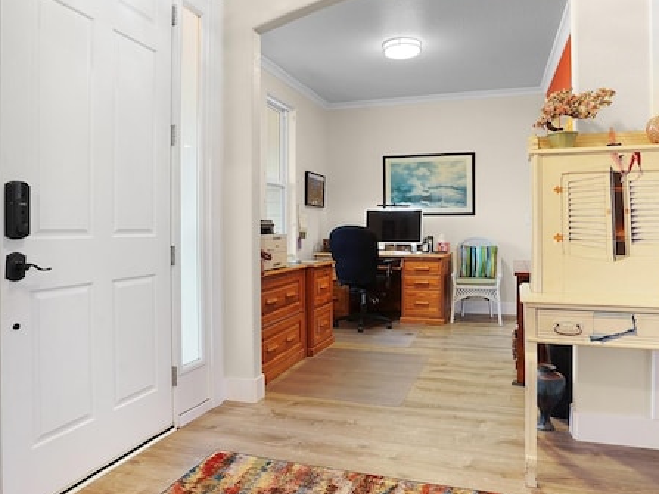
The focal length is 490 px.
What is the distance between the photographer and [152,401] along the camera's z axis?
242cm

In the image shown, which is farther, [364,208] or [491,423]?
[364,208]

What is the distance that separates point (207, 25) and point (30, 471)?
230 centimetres

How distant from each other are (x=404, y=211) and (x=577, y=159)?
12.4 ft

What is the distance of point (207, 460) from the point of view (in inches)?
87.3

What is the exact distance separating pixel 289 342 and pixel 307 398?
0.75 m

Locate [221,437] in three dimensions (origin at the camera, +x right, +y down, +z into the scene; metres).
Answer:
(-0.52, 0.93, 2.48)

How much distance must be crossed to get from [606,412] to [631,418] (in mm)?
105

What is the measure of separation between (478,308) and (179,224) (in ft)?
13.9

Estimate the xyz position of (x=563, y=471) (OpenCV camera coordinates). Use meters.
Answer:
(0.99, 0.94, 2.08)

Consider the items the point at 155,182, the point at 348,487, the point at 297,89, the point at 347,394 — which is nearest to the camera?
the point at 348,487

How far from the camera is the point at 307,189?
5.78 meters

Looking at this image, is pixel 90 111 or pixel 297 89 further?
pixel 297 89

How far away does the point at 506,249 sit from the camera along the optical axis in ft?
18.9

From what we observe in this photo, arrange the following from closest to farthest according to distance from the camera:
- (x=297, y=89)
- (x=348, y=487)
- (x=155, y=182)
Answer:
(x=348, y=487)
(x=155, y=182)
(x=297, y=89)

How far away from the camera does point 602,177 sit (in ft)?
6.65

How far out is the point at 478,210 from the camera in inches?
231

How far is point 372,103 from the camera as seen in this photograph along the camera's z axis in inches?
244

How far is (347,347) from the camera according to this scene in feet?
14.3

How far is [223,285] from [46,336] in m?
1.16

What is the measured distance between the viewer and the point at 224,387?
2.99m

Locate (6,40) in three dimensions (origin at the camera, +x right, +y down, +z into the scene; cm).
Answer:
(-111, -71, 171)

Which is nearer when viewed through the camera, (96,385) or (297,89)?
(96,385)
